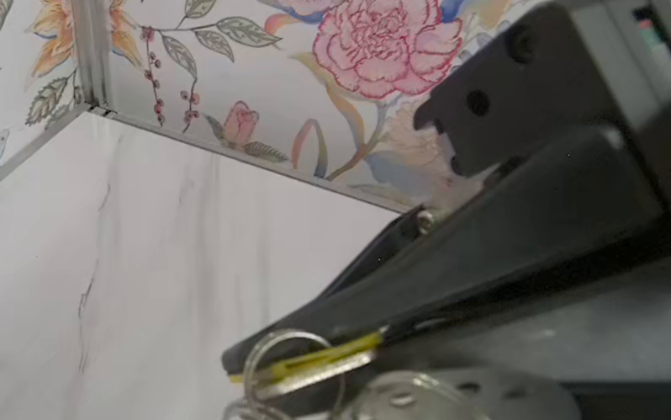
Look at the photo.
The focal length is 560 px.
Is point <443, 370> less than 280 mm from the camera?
Yes.
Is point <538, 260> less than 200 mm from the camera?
Yes.
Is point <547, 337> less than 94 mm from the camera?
No.
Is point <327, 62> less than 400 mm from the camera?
No.
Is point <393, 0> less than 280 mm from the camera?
No.
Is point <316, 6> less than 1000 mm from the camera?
Yes.
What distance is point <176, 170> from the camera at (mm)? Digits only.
732
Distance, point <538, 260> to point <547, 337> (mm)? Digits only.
13
